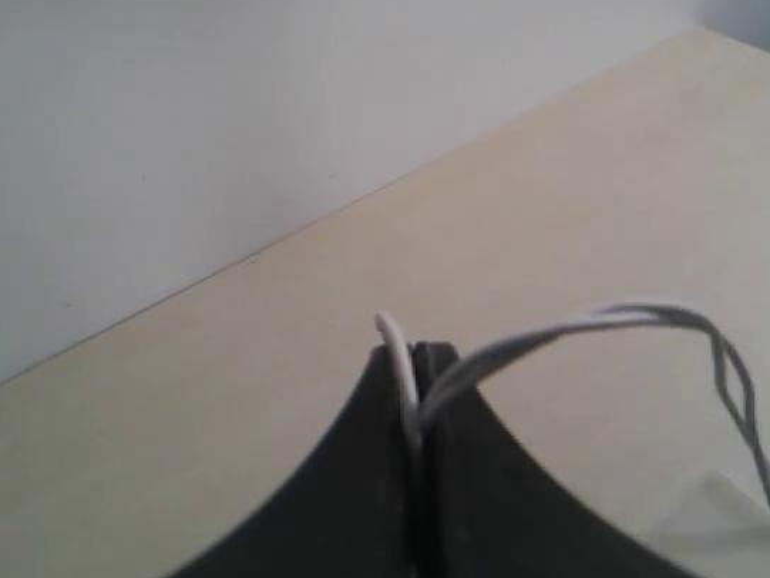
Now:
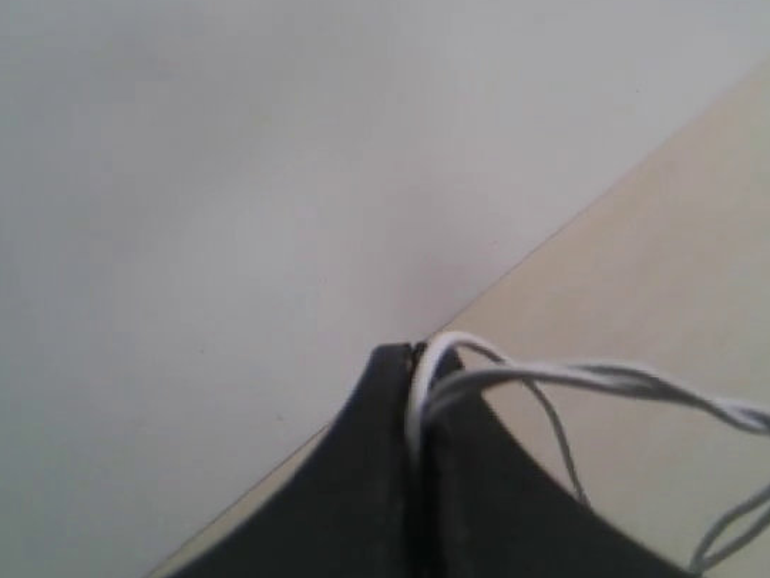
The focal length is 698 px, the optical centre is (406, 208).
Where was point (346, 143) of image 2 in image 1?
[198, 34]
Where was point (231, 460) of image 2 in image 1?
[5, 337]
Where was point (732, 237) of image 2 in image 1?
[551, 217]
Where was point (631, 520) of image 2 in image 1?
hidden
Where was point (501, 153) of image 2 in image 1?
[361, 87]
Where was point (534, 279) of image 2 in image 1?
[366, 219]
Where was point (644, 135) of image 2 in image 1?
[500, 106]
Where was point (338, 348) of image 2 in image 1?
[149, 245]
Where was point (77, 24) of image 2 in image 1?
out of view
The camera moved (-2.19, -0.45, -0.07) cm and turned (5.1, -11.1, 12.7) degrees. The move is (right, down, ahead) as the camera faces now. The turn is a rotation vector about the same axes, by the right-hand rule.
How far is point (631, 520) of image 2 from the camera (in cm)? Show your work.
In image 1: hidden, so can't triangulate
Depth by eye ≈ 46.4 cm
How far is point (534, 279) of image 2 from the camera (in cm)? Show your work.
In image 1: (366, 219)
Lens distortion: small
Corrected for the turn = (366, 219) rotated by (-5.1, 11.1, -12.7) degrees = (511, 275)
Disparity in x = 511 − 534 = -23 px
Pixels from centre = 511 − 406 = 105 px
Depth = (focal length × move right − pixels from centre × move ahead) ÷ disparity = (698 × (-2.19) − 105 × (-0.07)) ÷ (-23) = (-1528.62 − (-7.35)) ÷ (-23) = -1521.27 ÷ (-23) = 66.1 cm
